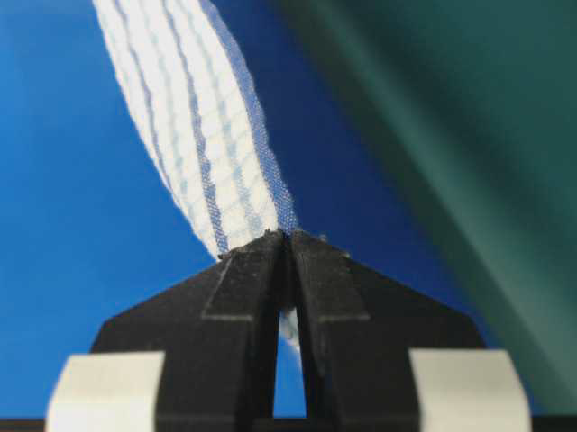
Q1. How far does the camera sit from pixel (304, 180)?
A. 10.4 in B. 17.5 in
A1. B. 17.5 in

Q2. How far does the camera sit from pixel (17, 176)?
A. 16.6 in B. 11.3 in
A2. A. 16.6 in

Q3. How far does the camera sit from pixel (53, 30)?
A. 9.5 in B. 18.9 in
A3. B. 18.9 in

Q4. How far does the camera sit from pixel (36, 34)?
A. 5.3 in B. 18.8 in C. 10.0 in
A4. B. 18.8 in

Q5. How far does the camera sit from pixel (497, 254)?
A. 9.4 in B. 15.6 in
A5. B. 15.6 in

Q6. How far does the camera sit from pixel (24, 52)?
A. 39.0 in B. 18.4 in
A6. B. 18.4 in

